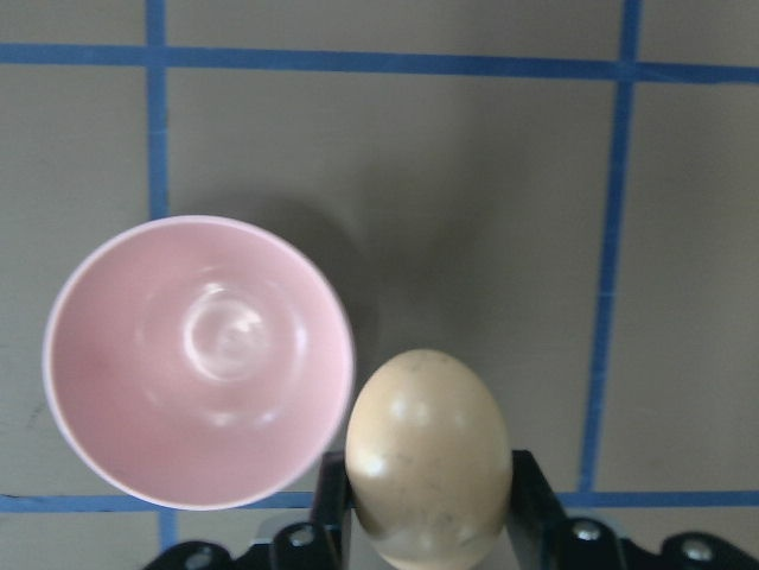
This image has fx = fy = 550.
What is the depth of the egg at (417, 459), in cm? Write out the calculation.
True size ≈ 4.2 cm
Edge pixels: (345, 459), (510, 459)
Size in pixels = 510 − 345 = 165 px
Distance = focal length × true size ÷ size in pixels = 550 × 4.2 ÷ 165 = 14.0 cm
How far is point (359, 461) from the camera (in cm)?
13.6
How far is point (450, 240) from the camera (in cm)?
28.6
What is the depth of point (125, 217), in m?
0.278
